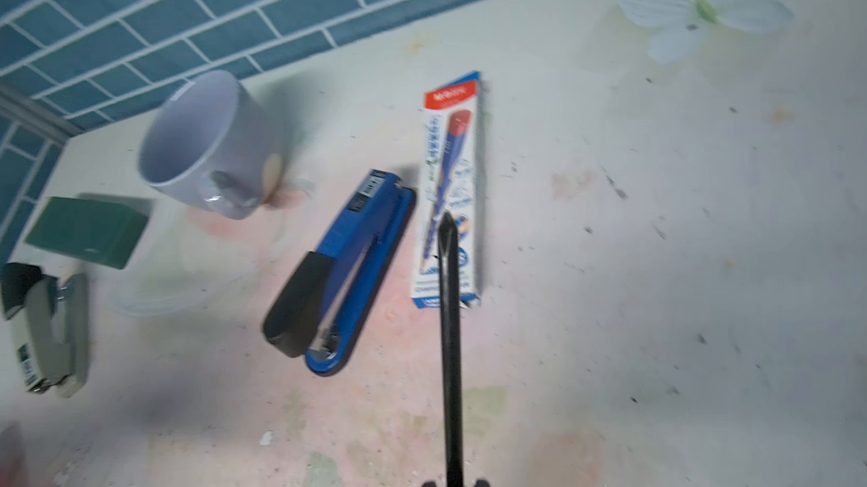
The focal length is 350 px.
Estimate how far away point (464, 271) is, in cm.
24.5
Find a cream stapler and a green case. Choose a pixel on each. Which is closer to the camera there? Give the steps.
Cream stapler: pixel (43, 307), depth ≈ 38.4 cm
Green case: pixel (92, 231), depth ≈ 42.3 cm
Depths: 38.4 < 42.3
Closer: cream stapler
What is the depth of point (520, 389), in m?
0.224
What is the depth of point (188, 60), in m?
0.494
